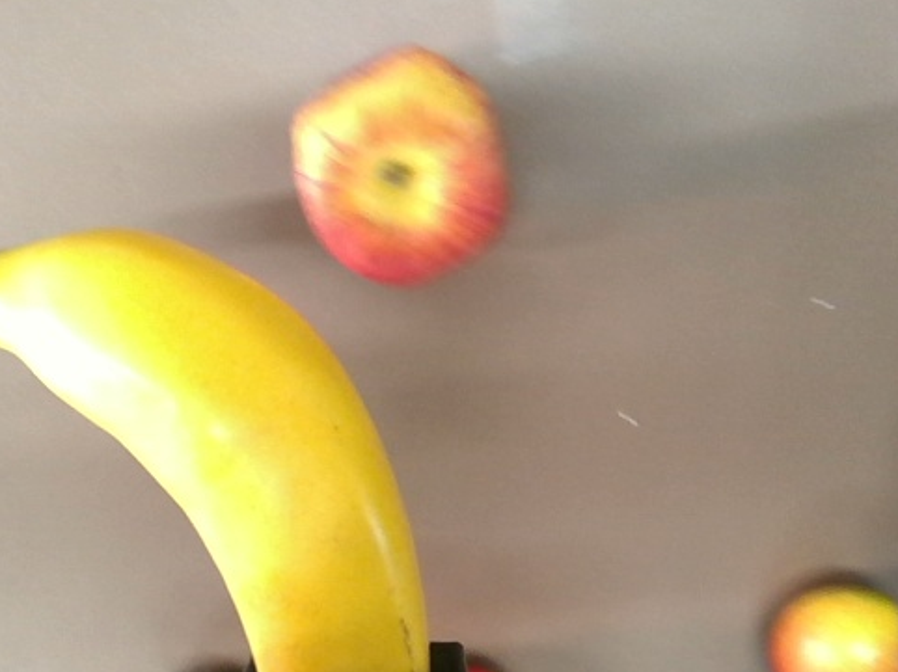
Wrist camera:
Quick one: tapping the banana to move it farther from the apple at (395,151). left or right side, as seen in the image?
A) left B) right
B
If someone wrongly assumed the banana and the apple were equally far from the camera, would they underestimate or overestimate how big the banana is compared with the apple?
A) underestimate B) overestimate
B
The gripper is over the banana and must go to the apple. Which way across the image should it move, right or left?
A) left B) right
B
